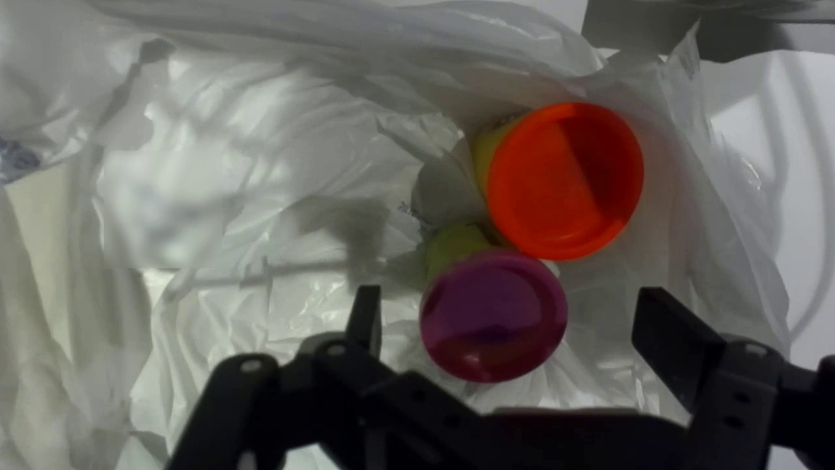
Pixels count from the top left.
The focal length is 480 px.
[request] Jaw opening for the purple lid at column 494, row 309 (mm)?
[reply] 50 millimeters
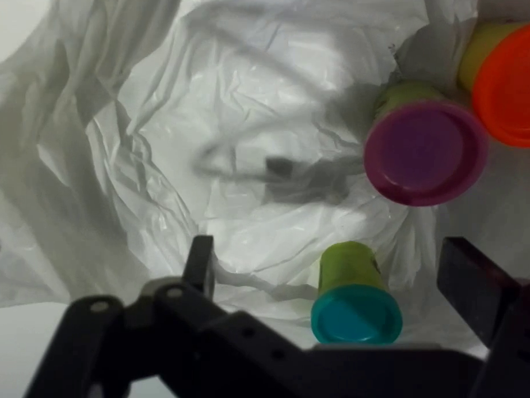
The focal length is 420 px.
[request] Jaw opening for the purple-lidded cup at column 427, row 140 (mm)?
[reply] 50 millimeters
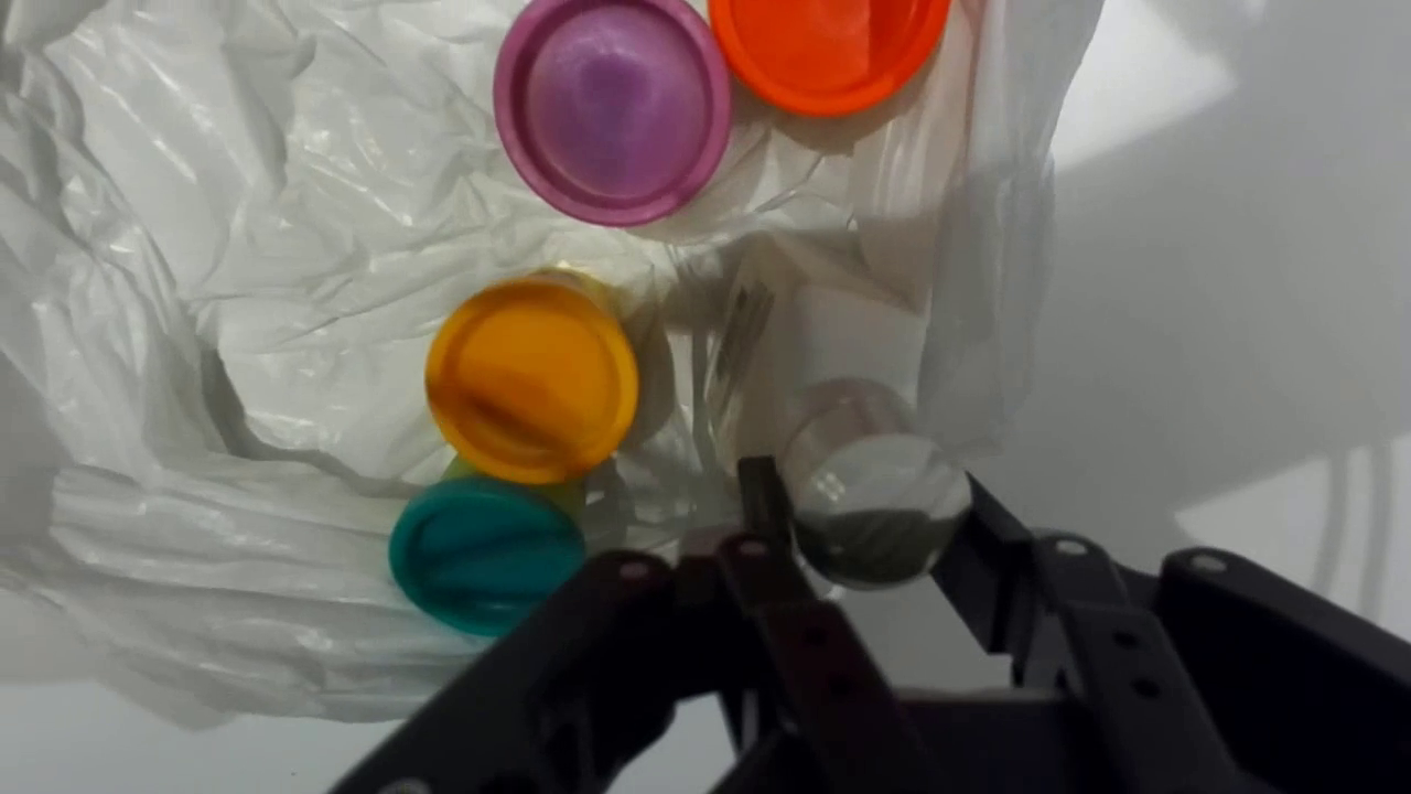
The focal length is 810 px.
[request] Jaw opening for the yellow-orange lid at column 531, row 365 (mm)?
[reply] 51 millimeters
